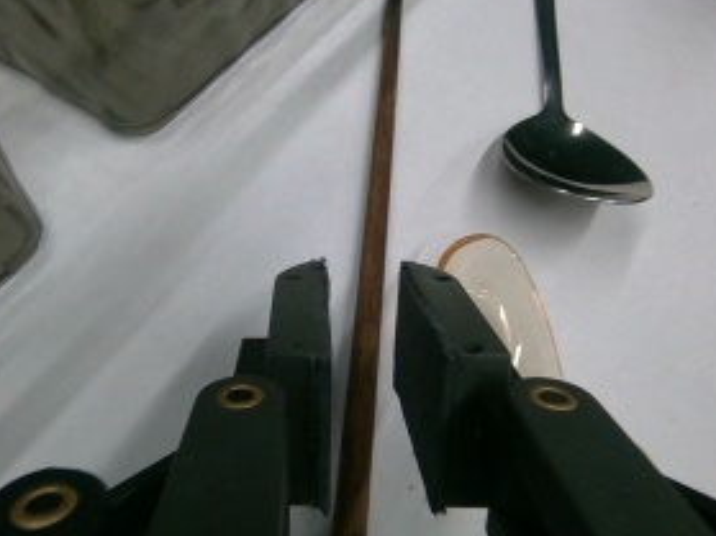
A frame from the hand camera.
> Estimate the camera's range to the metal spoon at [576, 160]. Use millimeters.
About 147 mm.
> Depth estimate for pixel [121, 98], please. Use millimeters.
Approximately 132 mm.
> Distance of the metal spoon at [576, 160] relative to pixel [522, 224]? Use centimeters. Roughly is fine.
~2 cm
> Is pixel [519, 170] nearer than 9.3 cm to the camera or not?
No.
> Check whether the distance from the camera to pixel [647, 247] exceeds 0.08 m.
Yes.
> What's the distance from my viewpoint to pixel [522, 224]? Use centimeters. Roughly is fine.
That's 15 cm.
